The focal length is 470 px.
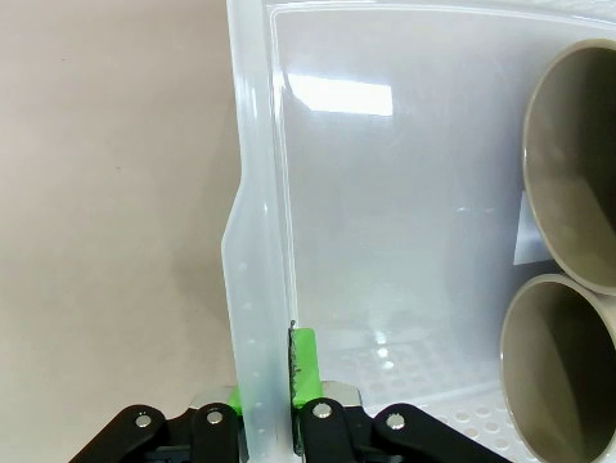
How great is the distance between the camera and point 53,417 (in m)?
0.225

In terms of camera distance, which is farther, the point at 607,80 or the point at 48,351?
the point at 48,351

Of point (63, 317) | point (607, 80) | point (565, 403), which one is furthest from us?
point (63, 317)

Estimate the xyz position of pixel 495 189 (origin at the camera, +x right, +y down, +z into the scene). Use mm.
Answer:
(83, -18, 194)

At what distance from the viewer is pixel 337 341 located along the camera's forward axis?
0.215 m

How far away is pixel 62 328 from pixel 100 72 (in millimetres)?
125

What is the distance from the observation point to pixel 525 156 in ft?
0.573

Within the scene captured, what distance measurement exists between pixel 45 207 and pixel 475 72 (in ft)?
0.630

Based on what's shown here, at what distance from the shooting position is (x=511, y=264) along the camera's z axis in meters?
0.207

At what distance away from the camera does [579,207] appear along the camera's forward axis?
0.570ft

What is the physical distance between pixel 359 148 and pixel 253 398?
4.15 inches

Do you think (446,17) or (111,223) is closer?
(446,17)

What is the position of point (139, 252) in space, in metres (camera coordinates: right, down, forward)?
(-0.074, 0.009, 0.196)

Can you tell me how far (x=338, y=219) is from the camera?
0.622 ft

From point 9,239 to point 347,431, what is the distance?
178 millimetres

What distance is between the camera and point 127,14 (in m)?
0.162

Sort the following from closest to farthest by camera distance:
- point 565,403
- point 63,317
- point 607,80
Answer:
point 607,80, point 565,403, point 63,317

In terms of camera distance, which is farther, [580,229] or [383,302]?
[383,302]

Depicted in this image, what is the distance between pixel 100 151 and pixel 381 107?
0.115 metres

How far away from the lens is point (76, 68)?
166mm

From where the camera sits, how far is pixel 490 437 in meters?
0.206

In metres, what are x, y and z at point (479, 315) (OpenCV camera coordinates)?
(0.083, 0.040, 0.213)

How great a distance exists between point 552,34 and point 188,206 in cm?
17.5
